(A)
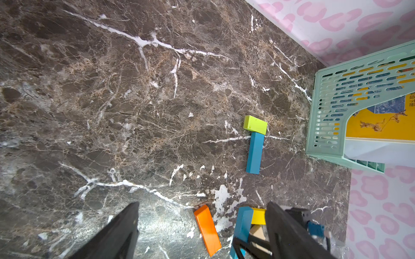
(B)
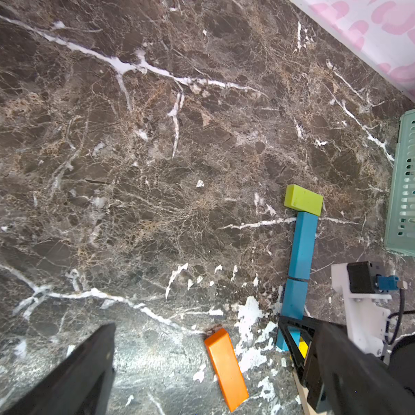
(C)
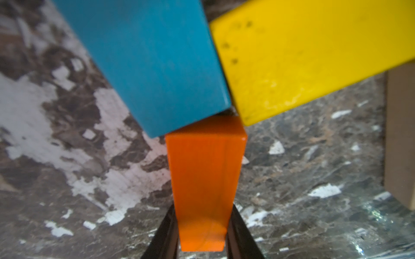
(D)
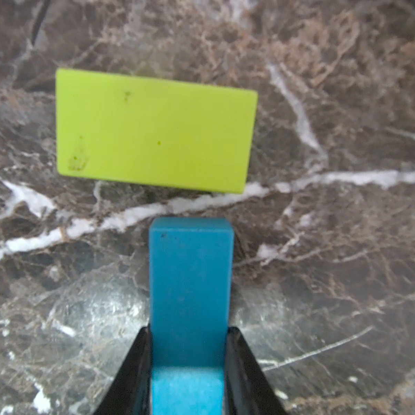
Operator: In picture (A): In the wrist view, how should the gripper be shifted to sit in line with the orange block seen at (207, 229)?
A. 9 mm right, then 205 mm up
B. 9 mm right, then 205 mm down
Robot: B
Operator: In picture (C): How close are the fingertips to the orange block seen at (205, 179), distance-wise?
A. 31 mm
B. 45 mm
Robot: B
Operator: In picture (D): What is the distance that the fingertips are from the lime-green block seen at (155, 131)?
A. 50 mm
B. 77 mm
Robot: B
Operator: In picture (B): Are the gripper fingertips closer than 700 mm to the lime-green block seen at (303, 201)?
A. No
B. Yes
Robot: B
